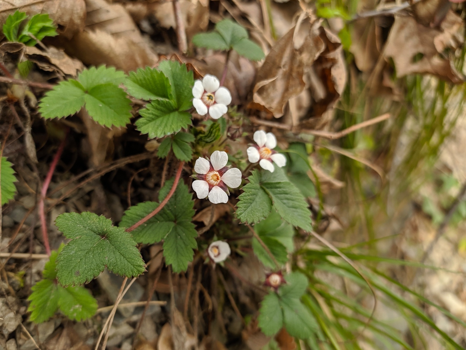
<question>Is the trifoliate leaf at pixel (167, 225) less than 20 cm away from where the picture was taken?
1: No
2: Yes</question>
<answer>2</answer>
<question>Camera-to-spot at pixel (288, 79) range?
1: 72.0 cm
2: 8.3 cm
3: 35.0 cm
4: 17.0 cm</question>
<answer>4</answer>
<question>Give an estimate of the distance between the trifoliate leaf at pixel (167, 225) and the white flower at pixel (215, 177).
1: 1.4 cm
2: 0.7 cm
3: 2.5 cm
4: 4.8 cm</question>
<answer>3</answer>
<question>Along the viewing direction, how far away is the white flower at pixel (215, 177)?
1: 12.2 cm
2: 20.9 cm
3: 35.8 cm
4: 61.3 cm</question>
<answer>1</answer>
<question>From the camera's point of view, is the spot at pixel (85, 176) more than 20 cm away?
1: No
2: Yes</question>
<answer>1</answer>
<question>Could you estimate how far the spot at pixel (163, 33) is from the camera?
1: 12.6 cm
2: 17.7 cm</question>
<answer>2</answer>
<question>Find the distance between the spot at pixel (8, 110) and the camera.
1: 7.3 cm
2: 14.1 cm
3: 27.4 cm
4: 3.7 cm</question>
<answer>2</answer>
